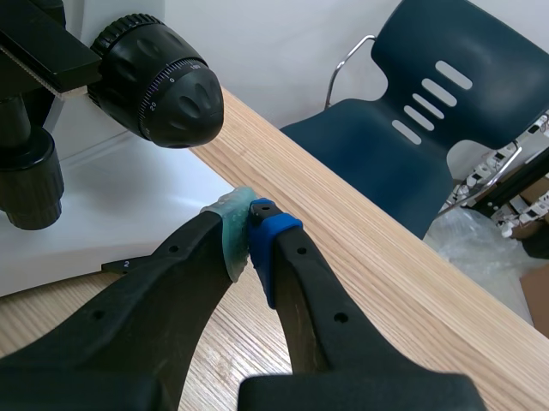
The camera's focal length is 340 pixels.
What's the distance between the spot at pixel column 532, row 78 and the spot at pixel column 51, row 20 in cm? It's about 99.3 centimetres.
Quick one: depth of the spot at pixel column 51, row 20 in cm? Depth: 9.5 centimetres.
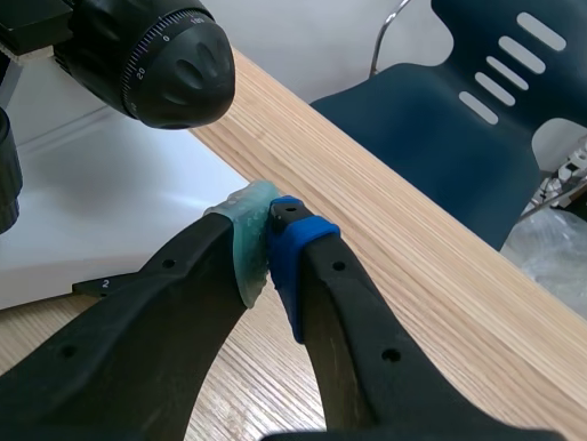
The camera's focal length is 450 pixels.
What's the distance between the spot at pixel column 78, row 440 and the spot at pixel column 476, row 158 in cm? It's about 101.1 centimetres.
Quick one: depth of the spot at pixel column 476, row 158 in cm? Depth: 95.3 centimetres.
